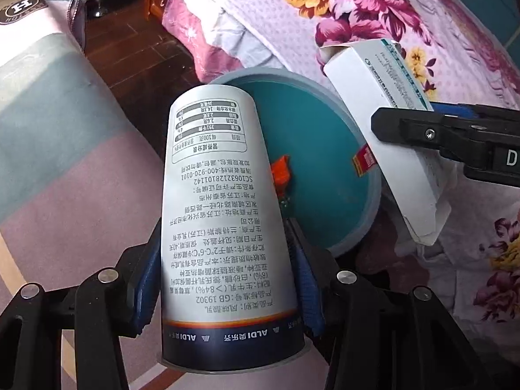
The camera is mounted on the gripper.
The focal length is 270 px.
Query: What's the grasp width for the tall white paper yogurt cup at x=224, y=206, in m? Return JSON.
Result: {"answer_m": 0.043}
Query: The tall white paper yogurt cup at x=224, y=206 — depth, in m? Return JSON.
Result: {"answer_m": 0.088}
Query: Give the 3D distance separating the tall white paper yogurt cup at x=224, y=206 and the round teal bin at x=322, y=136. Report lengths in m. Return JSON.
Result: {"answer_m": 0.322}
